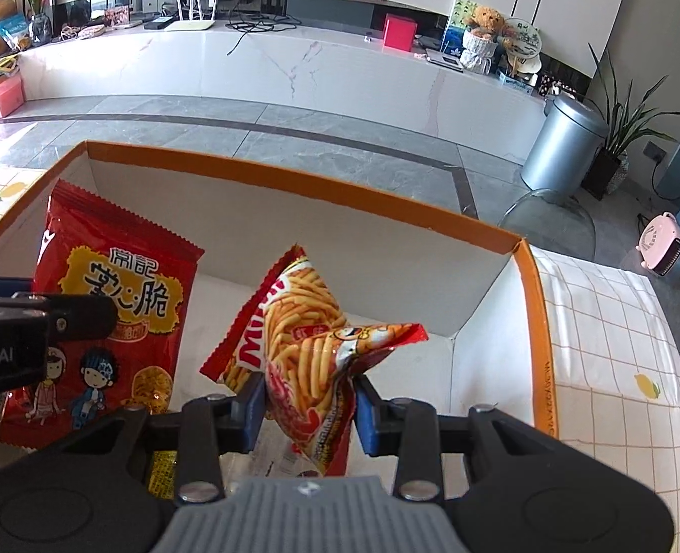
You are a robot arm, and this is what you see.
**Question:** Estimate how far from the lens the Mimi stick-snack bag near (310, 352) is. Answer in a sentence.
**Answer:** The depth is 0.119 m.

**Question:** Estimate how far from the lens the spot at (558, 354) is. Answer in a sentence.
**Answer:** The depth is 0.301 m.

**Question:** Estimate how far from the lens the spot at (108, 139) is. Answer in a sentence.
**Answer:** The depth is 1.129 m.

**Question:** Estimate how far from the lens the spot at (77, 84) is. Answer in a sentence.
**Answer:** The depth is 1.303 m.

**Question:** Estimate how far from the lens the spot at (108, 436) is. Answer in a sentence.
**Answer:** The depth is 0.070 m.

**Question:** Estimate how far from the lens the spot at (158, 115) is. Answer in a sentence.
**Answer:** The depth is 1.264 m.

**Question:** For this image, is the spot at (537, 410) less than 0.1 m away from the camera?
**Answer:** no

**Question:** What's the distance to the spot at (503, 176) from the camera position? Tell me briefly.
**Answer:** 1.361 m, roughly.

